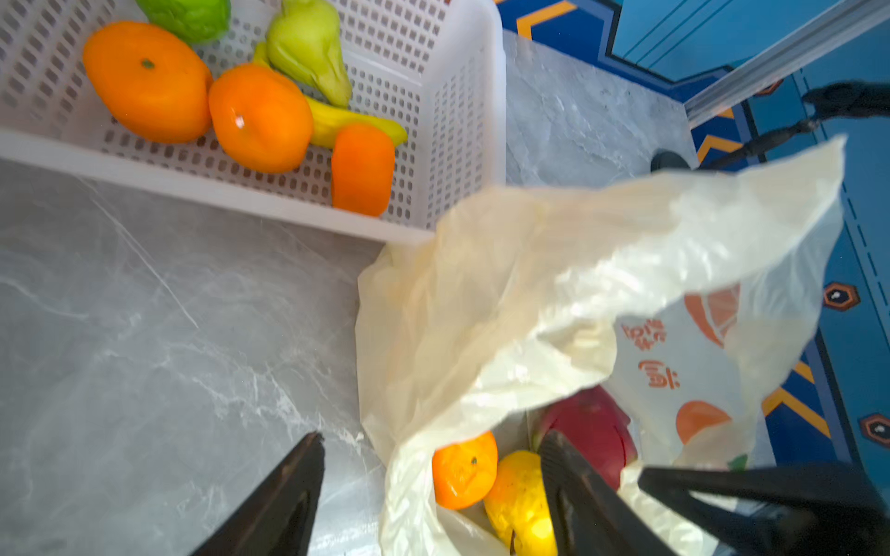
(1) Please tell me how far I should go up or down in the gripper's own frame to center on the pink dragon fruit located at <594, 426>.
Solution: 16.9 centimeters down.
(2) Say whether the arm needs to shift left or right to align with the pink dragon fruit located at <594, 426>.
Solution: Right.
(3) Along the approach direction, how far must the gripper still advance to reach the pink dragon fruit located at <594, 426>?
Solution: 14.2 centimeters.
